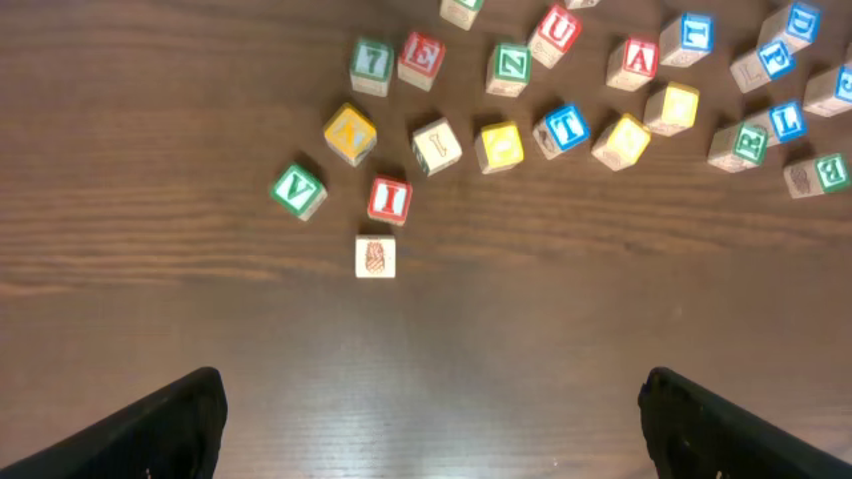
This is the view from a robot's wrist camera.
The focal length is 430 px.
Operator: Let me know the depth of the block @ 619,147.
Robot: 36.1 cm
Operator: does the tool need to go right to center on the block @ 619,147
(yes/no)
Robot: yes
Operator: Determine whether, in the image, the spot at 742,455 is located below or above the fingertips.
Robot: below
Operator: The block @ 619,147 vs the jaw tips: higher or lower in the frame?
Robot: higher
